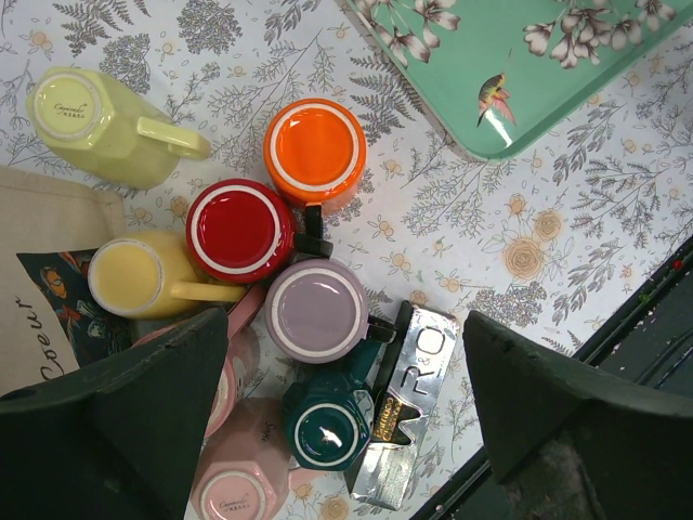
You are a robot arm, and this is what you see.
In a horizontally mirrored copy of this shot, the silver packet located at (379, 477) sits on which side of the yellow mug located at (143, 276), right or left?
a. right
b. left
b
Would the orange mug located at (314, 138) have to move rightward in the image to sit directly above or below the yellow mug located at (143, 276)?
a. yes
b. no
b
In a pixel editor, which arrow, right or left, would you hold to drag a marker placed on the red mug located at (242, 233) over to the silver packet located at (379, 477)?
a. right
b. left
a
